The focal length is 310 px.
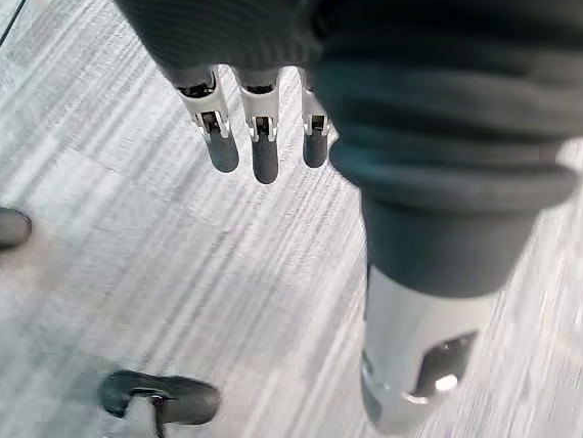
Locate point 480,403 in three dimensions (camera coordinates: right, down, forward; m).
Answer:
(0.485, 0.474, 0.800)

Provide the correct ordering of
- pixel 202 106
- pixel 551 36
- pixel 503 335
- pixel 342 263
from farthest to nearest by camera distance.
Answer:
pixel 503 335
pixel 342 263
pixel 202 106
pixel 551 36

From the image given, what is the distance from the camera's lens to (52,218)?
0.459m

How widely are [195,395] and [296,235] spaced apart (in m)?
0.318

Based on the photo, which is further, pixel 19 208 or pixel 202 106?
pixel 19 208

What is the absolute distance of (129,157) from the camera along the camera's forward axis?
49.9cm

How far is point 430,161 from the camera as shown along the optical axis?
0.163 ft

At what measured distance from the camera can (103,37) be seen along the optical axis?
49.8 centimetres

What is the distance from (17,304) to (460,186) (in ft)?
1.914

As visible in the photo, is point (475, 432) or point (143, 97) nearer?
point (143, 97)

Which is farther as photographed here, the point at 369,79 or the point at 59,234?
the point at 59,234

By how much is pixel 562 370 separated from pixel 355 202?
0.947 metres

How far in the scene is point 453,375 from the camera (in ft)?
0.330

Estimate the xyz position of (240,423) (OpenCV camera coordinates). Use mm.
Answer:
(-88, 354, 535)

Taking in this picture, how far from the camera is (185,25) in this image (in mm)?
56

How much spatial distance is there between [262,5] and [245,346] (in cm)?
56.5

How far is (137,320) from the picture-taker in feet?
1.587

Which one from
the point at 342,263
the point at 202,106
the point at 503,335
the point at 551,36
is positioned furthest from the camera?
the point at 503,335

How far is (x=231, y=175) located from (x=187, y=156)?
0.082m

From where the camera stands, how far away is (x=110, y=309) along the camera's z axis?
1.550ft

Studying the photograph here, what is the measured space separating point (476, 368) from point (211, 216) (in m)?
0.775

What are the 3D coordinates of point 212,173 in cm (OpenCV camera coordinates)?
(-14.0, -8.1, 54.1)

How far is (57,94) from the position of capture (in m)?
0.471
